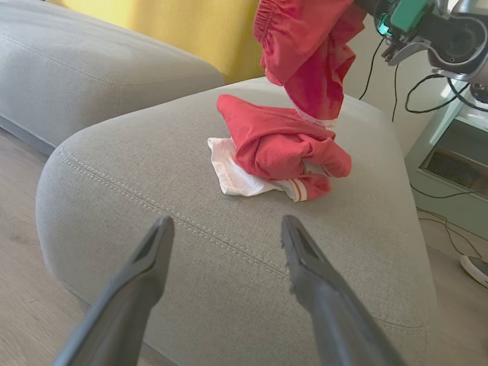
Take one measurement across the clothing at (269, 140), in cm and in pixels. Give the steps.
Actual size: about 16.4 cm
Opposite edges: (224, 120), (346, 175)
Apparent size = sqrt((346 - 224)^2 + (175 - 120)^2) = 134 px
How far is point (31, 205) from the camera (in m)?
0.675
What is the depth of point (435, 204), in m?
1.244
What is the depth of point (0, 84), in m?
0.696
